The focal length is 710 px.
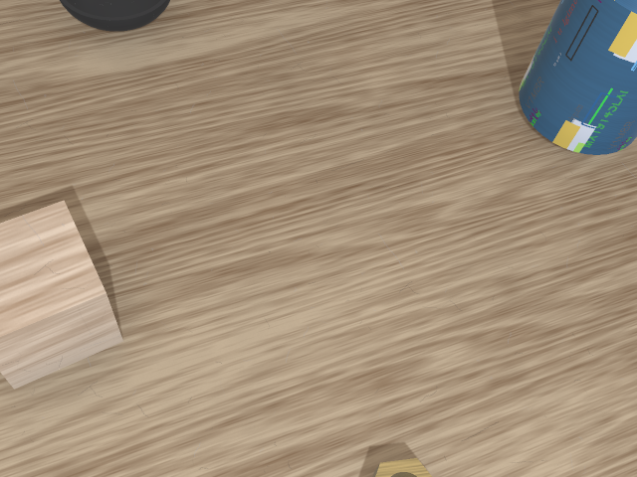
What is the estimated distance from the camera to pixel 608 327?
41.4 cm

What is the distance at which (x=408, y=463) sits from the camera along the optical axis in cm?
34.5

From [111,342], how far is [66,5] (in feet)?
0.78

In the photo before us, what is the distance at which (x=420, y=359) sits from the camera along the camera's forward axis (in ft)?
1.29

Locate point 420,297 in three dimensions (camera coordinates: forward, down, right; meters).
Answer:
(0.412, 0.034, 0.059)

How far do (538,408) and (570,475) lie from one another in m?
0.04

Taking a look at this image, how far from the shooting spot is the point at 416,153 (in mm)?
467

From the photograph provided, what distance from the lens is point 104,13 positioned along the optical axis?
1.638 feet

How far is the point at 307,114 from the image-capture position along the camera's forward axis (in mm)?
475

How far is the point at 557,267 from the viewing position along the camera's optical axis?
1.416 ft

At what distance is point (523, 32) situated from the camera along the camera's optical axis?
53.8cm

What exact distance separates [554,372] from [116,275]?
25.2cm

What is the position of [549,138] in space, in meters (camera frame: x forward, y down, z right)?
(0.475, -0.067, 0.156)

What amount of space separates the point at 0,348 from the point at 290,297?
0.499 feet

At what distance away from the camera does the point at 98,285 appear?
0.33 meters

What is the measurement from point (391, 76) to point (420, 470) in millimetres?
277

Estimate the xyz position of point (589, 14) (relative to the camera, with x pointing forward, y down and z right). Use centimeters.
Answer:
(40.1, -12.8, 15.4)
